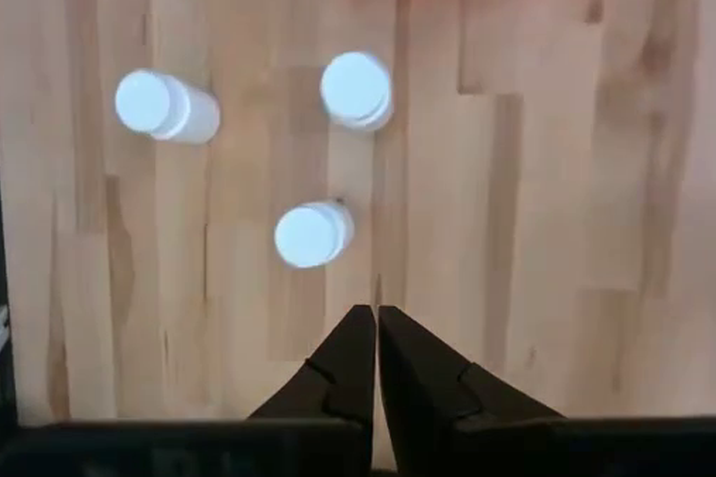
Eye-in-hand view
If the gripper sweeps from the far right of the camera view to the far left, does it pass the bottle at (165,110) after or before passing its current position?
after
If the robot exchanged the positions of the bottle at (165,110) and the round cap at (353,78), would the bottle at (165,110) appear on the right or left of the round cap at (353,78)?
right
